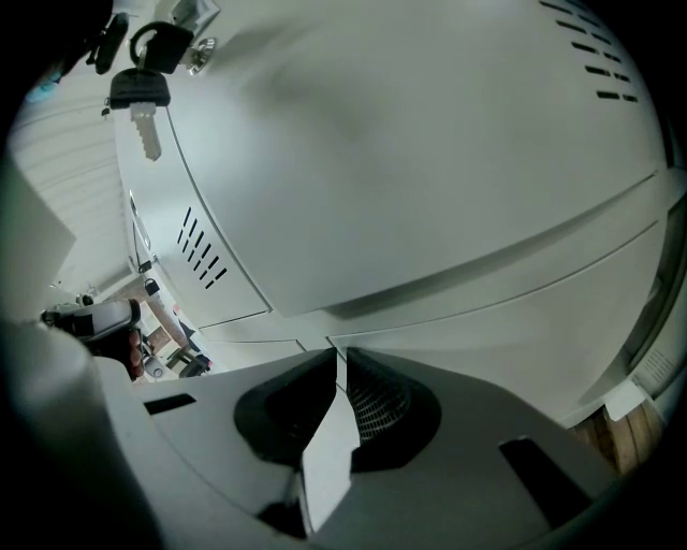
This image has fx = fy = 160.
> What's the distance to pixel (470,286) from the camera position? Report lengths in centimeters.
I'd say 5.7 centimeters.
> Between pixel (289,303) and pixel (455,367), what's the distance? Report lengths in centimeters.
Looks like 11.4 centimeters.
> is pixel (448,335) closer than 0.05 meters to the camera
No.
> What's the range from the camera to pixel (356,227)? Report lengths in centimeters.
Roughly 4.8 centimeters.
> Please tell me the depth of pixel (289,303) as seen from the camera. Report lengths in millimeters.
The depth is 73 millimeters.
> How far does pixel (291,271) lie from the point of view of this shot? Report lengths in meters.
Depth: 0.063 meters.
